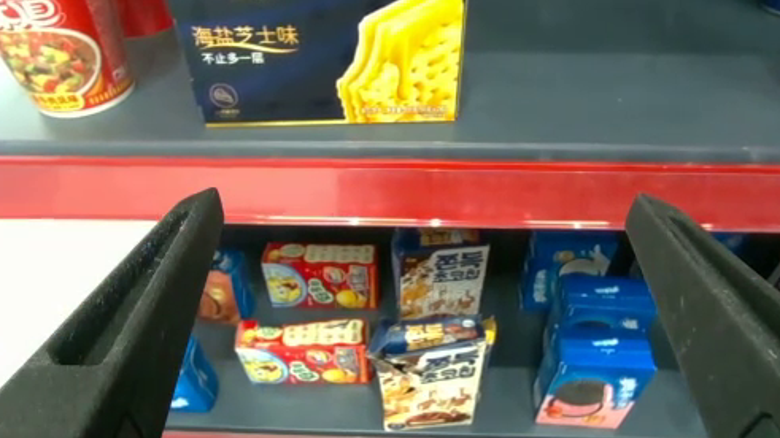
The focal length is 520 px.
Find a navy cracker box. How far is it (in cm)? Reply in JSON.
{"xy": [329, 32], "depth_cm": 28.3}
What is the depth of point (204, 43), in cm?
29.0
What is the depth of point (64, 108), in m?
0.346
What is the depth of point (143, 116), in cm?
34.4
